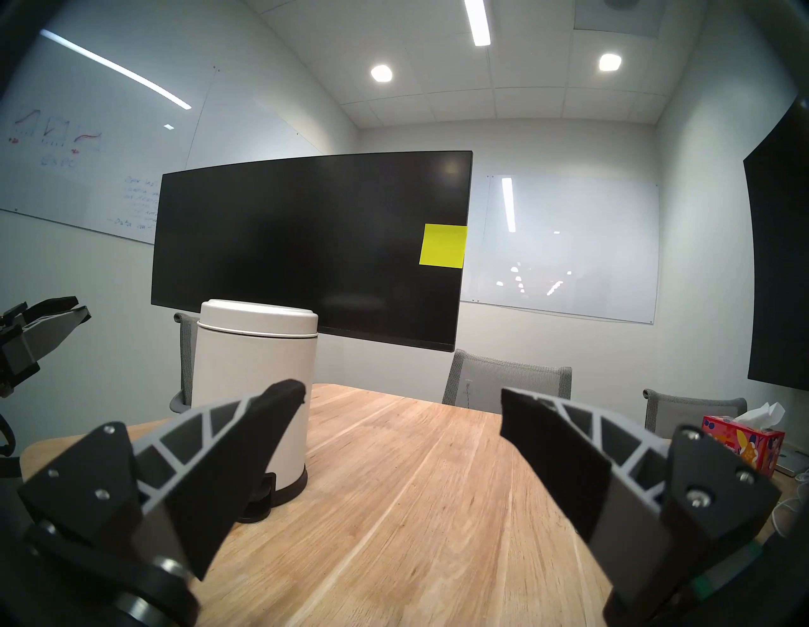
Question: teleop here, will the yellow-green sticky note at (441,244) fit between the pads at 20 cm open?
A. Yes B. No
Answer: A

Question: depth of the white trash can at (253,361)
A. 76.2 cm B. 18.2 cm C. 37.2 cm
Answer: C

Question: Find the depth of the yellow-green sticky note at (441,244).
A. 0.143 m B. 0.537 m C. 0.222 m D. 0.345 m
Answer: B

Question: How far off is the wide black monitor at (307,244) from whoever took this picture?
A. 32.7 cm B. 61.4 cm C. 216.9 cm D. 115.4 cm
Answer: B

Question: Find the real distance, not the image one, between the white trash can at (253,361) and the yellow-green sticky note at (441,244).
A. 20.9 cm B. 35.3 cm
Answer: B

